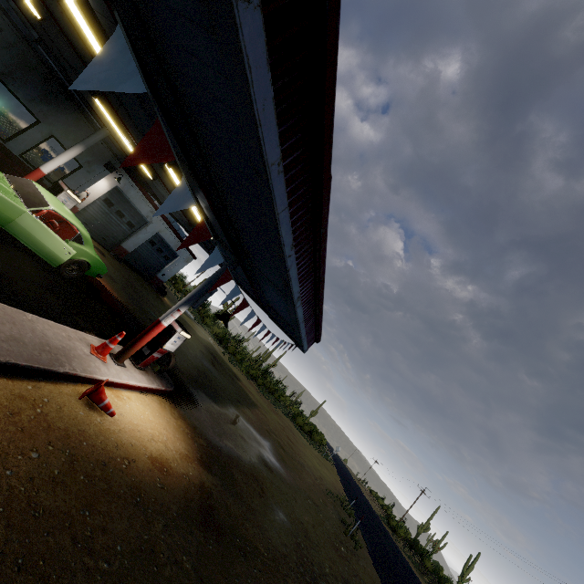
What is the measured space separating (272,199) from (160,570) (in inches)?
189

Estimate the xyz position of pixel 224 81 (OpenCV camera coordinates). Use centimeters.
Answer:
(-63, -198, 275)

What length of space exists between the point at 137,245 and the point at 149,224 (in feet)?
5.76

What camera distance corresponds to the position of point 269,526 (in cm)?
739

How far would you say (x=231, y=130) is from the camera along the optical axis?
3346 mm

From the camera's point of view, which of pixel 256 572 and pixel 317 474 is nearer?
pixel 256 572

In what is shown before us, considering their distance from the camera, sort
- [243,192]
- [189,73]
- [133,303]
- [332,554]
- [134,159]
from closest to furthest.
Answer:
1. [134,159]
2. [189,73]
3. [243,192]
4. [332,554]
5. [133,303]

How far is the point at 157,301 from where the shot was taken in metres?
21.2

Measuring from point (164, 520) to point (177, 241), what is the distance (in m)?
20.9

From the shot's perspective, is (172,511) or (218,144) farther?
(172,511)

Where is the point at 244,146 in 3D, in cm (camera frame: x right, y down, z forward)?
(-56, -169, 339)

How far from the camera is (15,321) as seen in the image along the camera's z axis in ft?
16.3

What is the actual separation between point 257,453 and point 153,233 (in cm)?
1601

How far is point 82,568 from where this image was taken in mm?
2992

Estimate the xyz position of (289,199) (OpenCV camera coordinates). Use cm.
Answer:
(-3, -104, 329)

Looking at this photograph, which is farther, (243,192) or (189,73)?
(243,192)

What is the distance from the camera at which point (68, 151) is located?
9820mm

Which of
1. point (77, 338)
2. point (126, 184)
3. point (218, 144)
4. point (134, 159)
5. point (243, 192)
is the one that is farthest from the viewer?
point (126, 184)

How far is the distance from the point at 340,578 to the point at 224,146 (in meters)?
11.8

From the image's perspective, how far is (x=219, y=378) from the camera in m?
18.6

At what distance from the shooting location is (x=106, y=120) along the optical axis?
9914mm

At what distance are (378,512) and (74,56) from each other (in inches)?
2679

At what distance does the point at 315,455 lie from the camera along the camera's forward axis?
32969 mm
